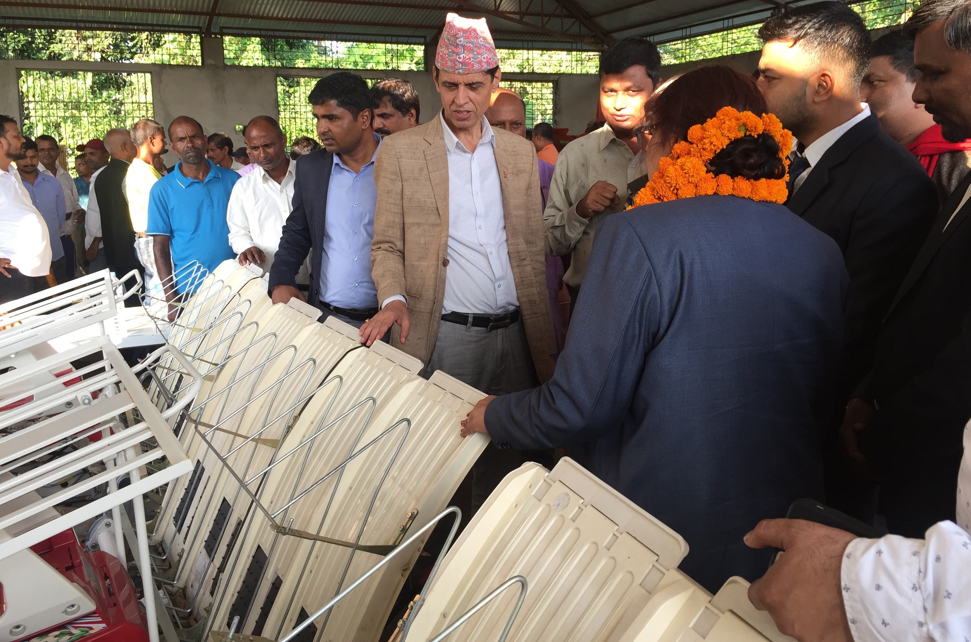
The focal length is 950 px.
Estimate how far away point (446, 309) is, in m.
2.54
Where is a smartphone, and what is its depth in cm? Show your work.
Pixel: (826, 520)
Edge pixels: (786, 516), (885, 533)
Size in the image = √((885 - 786)² + (533 - 516)²) = 100 px
True size ≈ 11.8 cm
Distance = focal length · true size / size in the image = 950 · 11.8 / 100 = 112.1 cm
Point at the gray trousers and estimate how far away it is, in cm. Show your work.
Pixel: (488, 377)
Edge pixels: (481, 328), (484, 501)
Size in the image = √((484 - 481)² + (501 - 328)²) = 173 px
True size ≈ 46.7 cm
Distance = focal length · true size / size in the image = 950 · 46.7 / 173 = 256.4 cm
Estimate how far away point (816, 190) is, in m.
2.08
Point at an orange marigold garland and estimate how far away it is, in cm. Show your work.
Pixel: (703, 150)
Edge pixels: (637, 192), (790, 136)
Size in the image = √((790 - 637)² + (192 - 136)²) = 163 px
True size ≈ 26.6 cm
Distance = focal length · true size / size in the image = 950 · 26.6 / 163 = 155.0 cm
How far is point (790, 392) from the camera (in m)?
1.56
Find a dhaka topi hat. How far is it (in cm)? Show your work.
Pixel: (465, 46)
Edge pixels: (442, 29), (497, 66)
Size in the image = √((497 - 442)² + (66 - 29)²) = 66 px
True size ≈ 17.3 cm
Distance = focal length · true size / size in the image = 950 · 17.3 / 66 = 249.0 cm
